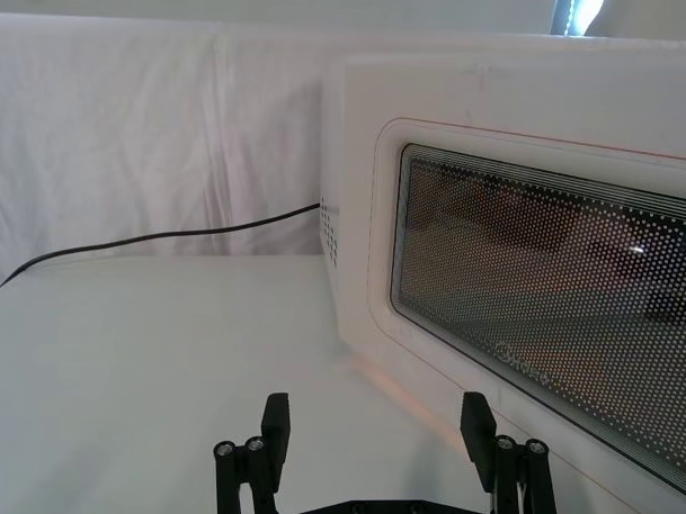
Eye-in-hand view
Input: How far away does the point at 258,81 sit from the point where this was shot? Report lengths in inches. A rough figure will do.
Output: About 24 in
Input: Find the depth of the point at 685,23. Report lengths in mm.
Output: About 835 mm
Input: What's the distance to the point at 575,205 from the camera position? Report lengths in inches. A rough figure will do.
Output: About 8 in
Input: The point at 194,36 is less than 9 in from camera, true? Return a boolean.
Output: False
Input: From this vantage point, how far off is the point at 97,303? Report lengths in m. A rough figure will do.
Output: About 0.50 m
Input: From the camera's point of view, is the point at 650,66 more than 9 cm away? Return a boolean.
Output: True
